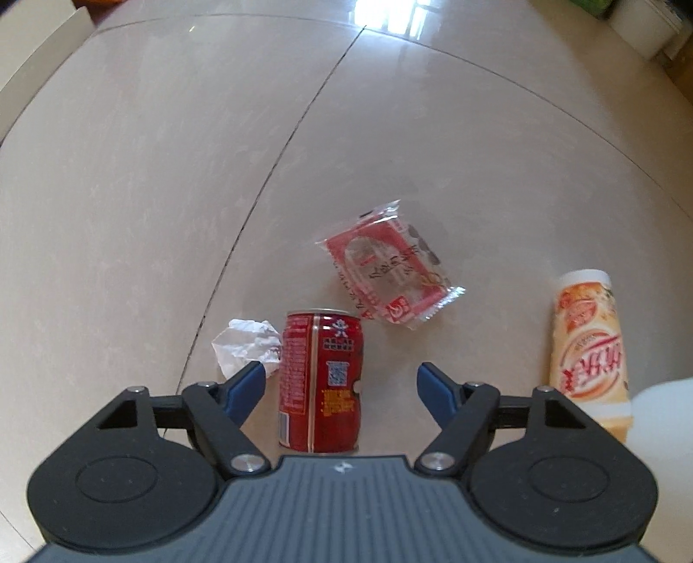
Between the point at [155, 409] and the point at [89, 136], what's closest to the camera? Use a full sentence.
Comparing how far the point at [155, 409] and the point at [89, 136] are from the camera, the nearer is the point at [155, 409].
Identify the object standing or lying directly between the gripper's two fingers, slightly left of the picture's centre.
It is a red drink can.
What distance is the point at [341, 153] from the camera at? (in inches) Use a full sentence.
From the viewpoint of this photo, the point at [341, 153] is 10.2in away.
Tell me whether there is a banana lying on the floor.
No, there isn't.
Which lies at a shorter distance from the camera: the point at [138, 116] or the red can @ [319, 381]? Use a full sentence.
Of the red can @ [319, 381] and the point at [138, 116], the one nearer the lens is the red can @ [319, 381].
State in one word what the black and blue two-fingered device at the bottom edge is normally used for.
Gripping
